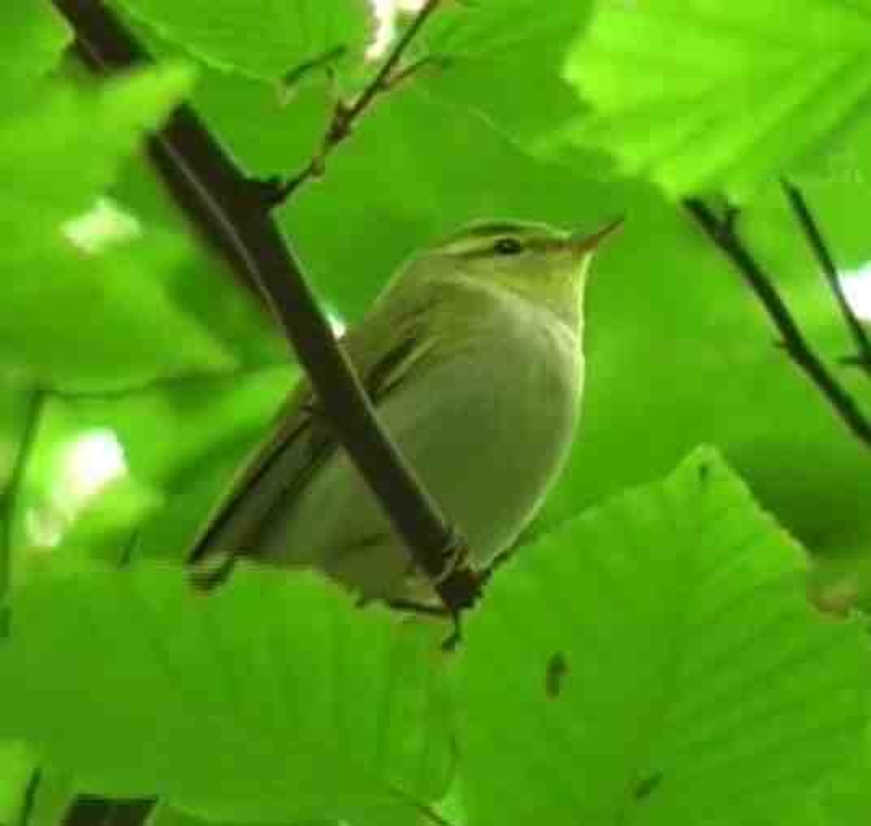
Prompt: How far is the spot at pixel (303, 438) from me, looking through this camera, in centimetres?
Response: Measured from the camera, the spot at pixel (303, 438) is 50.2 centimetres away.

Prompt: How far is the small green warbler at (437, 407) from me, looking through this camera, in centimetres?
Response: Measured from the camera, the small green warbler at (437, 407) is 51.8 centimetres away.

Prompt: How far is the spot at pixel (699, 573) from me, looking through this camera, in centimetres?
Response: Measured from the camera, the spot at pixel (699, 573) is 27.8 centimetres away.

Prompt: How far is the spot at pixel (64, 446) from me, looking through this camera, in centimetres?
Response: Measured from the camera, the spot at pixel (64, 446) is 40.3 centimetres away.

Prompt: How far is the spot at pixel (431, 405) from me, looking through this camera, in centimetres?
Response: Measured from the camera, the spot at pixel (431, 405) is 51.8 centimetres away.

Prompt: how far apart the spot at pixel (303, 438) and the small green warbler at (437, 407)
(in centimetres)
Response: The distance of the spot at pixel (303, 438) from the small green warbler at (437, 407) is about 2.8 centimetres.

